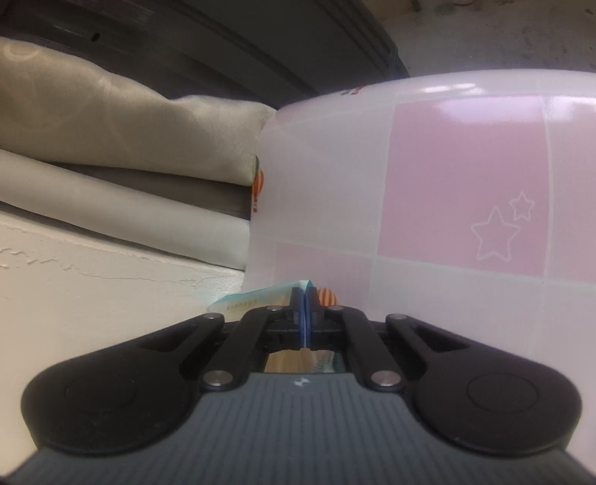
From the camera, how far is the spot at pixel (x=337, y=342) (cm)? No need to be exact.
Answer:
9 cm from the camera.
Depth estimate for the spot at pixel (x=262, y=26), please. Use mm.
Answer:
I'd say 294 mm.
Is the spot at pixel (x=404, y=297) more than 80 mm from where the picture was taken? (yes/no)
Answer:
yes
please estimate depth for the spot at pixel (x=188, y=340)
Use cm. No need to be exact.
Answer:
Around 7 cm.
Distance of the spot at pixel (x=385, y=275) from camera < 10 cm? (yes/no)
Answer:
no
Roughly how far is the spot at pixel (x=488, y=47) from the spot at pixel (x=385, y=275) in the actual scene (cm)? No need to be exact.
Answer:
Roughly 75 cm in a straight line.
